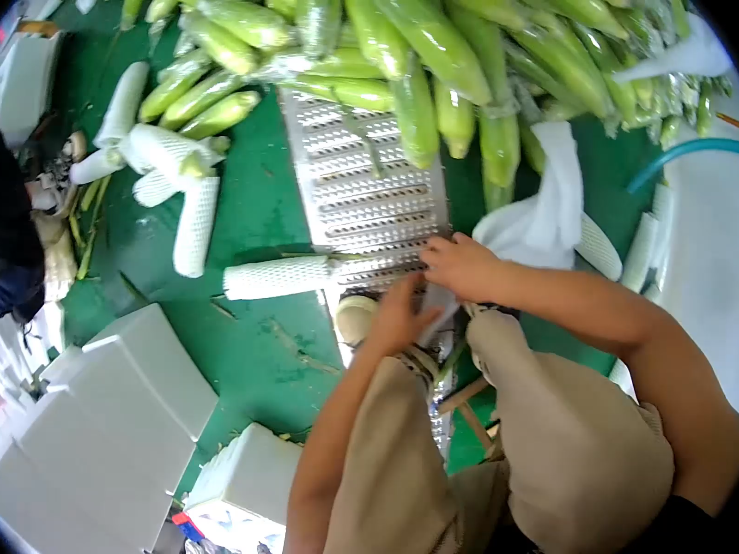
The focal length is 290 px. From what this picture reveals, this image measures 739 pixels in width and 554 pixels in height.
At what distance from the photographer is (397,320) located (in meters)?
0.428

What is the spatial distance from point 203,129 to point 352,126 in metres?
0.262

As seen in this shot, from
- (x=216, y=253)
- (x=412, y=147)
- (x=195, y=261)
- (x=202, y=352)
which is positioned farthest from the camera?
(x=202, y=352)

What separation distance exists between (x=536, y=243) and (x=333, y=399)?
1.309 feet

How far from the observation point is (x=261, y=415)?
2.392 ft

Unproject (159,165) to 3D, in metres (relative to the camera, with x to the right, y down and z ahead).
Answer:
(-0.365, -0.198, 0.369)

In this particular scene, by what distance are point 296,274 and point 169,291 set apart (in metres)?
0.372

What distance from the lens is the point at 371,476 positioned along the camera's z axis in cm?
24.3

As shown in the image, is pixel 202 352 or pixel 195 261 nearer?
pixel 195 261

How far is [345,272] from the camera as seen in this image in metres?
0.526

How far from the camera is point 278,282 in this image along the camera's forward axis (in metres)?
0.488

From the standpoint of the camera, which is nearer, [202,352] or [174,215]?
[174,215]

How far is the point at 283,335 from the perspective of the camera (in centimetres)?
60.3

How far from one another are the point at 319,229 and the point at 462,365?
440 millimetres

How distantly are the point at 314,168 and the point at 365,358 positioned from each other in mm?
324

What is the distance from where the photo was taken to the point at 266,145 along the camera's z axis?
1.491ft

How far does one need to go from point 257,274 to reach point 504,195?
0.453 meters

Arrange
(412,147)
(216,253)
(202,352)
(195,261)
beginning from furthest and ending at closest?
1. (202,352)
2. (216,253)
3. (195,261)
4. (412,147)

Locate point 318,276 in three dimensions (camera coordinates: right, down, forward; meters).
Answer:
(-0.088, -0.001, 0.487)

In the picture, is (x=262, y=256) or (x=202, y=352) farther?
(x=202, y=352)

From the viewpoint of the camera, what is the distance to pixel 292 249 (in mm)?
524

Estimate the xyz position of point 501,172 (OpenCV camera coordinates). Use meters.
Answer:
(0.198, -0.155, 0.370)

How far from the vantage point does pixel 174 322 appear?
0.607 m
